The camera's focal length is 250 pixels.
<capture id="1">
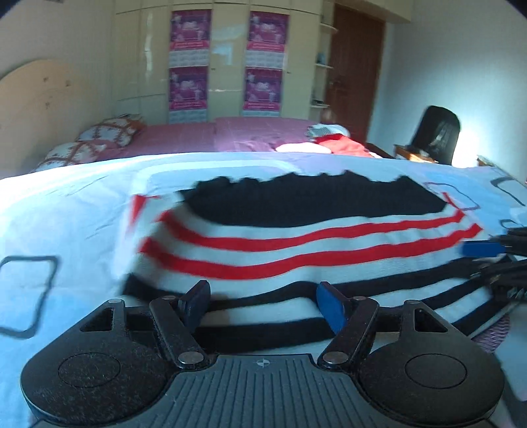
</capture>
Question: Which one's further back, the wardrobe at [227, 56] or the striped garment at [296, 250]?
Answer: The wardrobe

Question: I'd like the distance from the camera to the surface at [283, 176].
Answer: 348 mm

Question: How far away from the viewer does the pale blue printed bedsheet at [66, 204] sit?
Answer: 266 mm

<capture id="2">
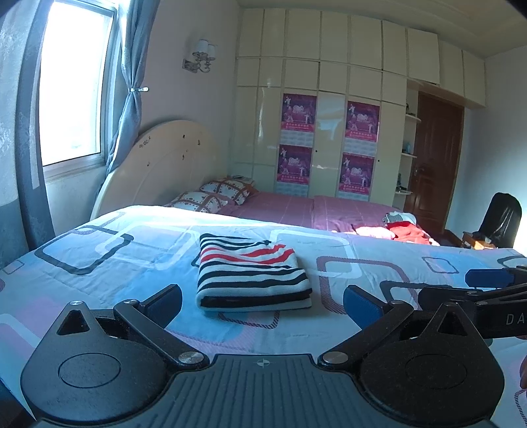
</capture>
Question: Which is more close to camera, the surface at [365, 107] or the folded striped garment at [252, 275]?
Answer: The folded striped garment at [252, 275]

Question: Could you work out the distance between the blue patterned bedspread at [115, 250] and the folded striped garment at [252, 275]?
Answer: 432 mm

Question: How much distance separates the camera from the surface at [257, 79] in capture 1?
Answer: 2179 mm

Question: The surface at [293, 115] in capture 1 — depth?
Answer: 2488 mm

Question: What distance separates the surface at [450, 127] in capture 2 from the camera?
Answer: 2654 mm

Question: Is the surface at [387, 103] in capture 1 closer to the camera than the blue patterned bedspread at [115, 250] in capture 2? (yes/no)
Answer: No

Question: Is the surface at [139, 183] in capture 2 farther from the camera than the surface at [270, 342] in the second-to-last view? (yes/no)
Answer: Yes

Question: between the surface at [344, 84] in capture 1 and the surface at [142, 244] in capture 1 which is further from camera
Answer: The surface at [344, 84] in capture 1

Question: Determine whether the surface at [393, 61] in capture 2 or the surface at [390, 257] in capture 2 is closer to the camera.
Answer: The surface at [390, 257] in capture 2

